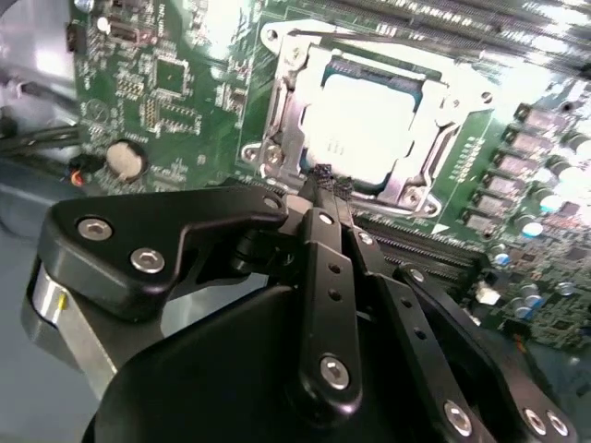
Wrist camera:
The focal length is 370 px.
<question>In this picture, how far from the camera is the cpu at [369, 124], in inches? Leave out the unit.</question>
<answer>6.3</answer>
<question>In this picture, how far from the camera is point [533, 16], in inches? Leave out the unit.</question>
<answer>5.3</answer>
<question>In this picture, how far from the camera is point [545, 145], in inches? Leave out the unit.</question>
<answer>6.1</answer>
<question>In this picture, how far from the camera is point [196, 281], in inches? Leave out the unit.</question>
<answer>3.8</answer>
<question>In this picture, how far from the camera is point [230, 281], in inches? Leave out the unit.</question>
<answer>4.3</answer>
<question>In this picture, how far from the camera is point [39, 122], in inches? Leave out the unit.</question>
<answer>8.7</answer>
